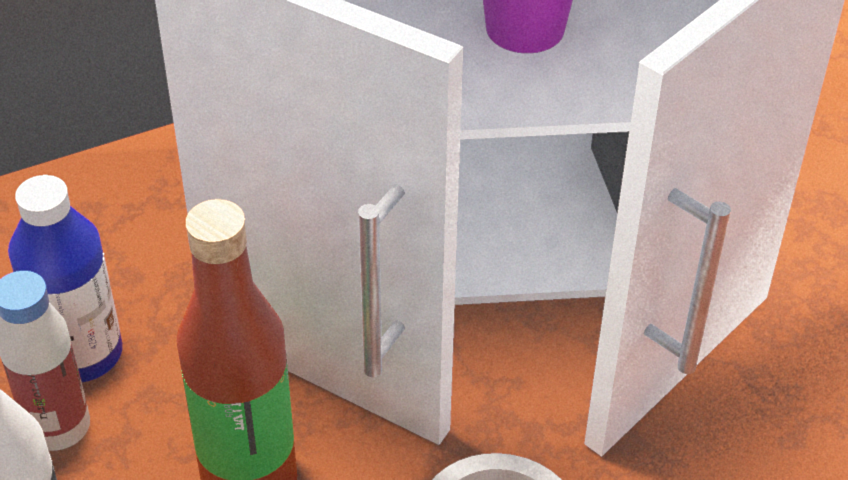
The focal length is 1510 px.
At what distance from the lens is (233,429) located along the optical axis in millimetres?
857

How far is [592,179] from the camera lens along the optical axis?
1119 millimetres

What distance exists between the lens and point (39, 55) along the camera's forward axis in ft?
4.023

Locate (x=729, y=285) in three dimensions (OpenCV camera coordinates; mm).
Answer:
(196, 29, 970)

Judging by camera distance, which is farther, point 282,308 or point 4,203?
point 4,203

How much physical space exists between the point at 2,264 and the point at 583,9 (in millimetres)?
443

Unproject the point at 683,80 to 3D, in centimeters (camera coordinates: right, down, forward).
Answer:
(12.8, -7.9, 74.6)

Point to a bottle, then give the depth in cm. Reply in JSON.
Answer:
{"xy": [68, 271], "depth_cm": 92.0}

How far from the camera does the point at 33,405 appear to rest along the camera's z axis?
922 millimetres

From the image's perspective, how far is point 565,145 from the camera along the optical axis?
45.04 inches

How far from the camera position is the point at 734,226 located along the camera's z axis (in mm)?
918

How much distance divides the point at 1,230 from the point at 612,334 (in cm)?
47.1

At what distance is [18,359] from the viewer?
0.891 meters

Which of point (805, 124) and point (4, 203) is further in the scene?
point (4, 203)

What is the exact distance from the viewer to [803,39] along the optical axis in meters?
0.842

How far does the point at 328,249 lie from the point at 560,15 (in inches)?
8.62

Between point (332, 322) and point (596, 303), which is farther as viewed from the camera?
point (596, 303)

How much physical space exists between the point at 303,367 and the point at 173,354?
0.093 meters
